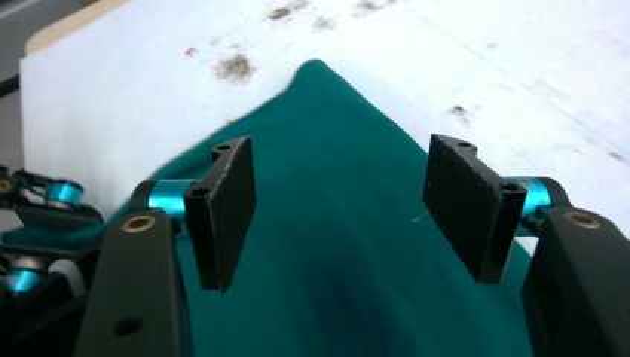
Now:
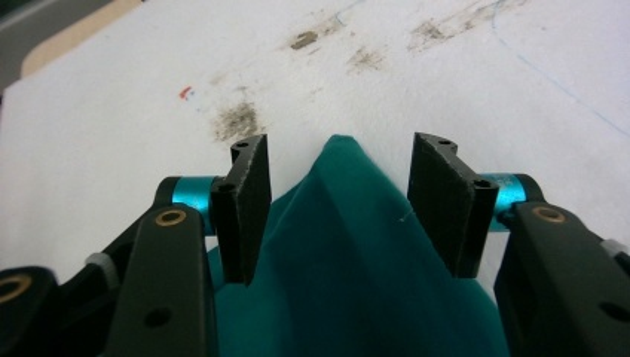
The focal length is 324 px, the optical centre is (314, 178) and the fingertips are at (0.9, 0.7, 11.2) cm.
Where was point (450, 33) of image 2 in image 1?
[380, 5]
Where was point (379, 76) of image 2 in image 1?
[335, 33]
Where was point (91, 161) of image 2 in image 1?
[115, 100]
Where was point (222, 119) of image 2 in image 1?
[221, 65]
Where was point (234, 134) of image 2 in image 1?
[231, 73]
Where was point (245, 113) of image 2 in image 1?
[239, 60]
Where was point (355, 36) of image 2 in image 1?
[317, 9]
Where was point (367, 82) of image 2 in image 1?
[327, 37]
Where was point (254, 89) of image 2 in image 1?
[245, 46]
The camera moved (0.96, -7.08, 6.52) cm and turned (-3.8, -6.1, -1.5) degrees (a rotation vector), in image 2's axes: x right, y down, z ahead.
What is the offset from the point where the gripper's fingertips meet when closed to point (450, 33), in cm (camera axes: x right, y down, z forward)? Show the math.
In image 1: (380, 5)
Lens distortion: small
Without the rotation = (380, 5) rotated by (3.8, 6.1, 1.5) degrees = (425, -27)
Disparity in y = -27 − 33 = -60 px
Pixels from centre = -27 − 178 = -205 px
Depth = (focal length × move down − pixels from centre × move ahead) / disparity = (324 × (-7.08) − (-205) × 6.52) / (-60) = (-2293.92 − (-1336.6)) / (-60) = -957.32 / (-60) = 16.0 cm
Right of the camera = (x − centre x) × depth / focal length = (450 − 314) × 16.0 / 324 = 6.7 cm
Down from the camera = (y − centre y) × depth / focal length = (33 − 178) × 16.0 / 324 = -7.2 cm
Offset = (right, down, depth) − fingertips = (6.7, -7.2, 16.0) − (0.9, 0.7, 11.2) = (5.8, -7.9, 4.8) cm
Is that point where the fingertips would close? no
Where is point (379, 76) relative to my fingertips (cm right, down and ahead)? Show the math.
In image 1: (335, 33)
Lens distortion: small
Without the rotation = (335, 33) rotated by (3.8, 6.1, 1.5) degrees = (376, 5)
Disparity in y = 5 − 76 = -71 px
Pixels from centre = 5 − 178 = -173 px
Depth = (focal length × move down − pixels from centre × move ahead) / disparity = (324 × (-7.08) − (-173) × 6.52) / (-71) = (-2293.92 − (-1127.96)) / (-71) = -1165.96 / (-71) = 16.4 cm
Right of the camera = (x − centre x) × depth / focal length = (379 − 314) × 16.4 / 324 = 3.3 cm
Down from the camera = (y − centre y) × depth / focal length = (76 − 178) × 16.4 / 324 = -5.2 cm
Offset = (right, down, depth) − fingertips = (3.3, -5.2, 16.4) − (0.9, 0.7, 11.2) = (2.4, -5.9, 5.2) cm
Is that point where the fingertips would close? no
